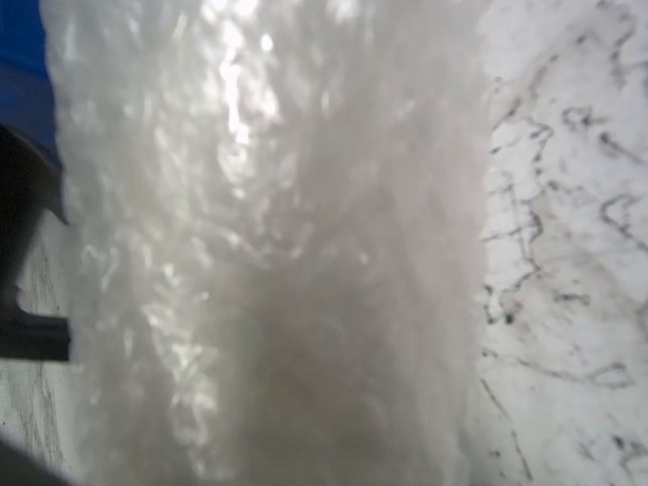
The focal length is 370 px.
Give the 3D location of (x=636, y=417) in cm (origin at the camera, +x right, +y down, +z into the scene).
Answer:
(5.3, 2.9, 7.3)

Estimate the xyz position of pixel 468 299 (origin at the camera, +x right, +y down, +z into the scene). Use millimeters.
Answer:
(30, 12, 87)

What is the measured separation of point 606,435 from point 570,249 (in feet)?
0.104

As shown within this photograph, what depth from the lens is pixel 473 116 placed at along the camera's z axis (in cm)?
8.7

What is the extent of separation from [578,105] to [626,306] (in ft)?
0.114

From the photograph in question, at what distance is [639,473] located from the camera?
0.239ft

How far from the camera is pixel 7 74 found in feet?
0.451

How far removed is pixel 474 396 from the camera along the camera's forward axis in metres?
0.086

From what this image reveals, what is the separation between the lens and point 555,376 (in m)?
0.079

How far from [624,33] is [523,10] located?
0.056 feet

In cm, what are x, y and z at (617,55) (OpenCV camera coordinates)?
(4.9, -3.0, 7.6)

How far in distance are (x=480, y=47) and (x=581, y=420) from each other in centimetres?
7.1

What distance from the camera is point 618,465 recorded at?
0.074 metres

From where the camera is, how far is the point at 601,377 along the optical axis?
76 mm

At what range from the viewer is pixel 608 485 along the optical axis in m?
0.075

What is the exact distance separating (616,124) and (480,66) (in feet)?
0.085

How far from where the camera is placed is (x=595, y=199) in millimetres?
77
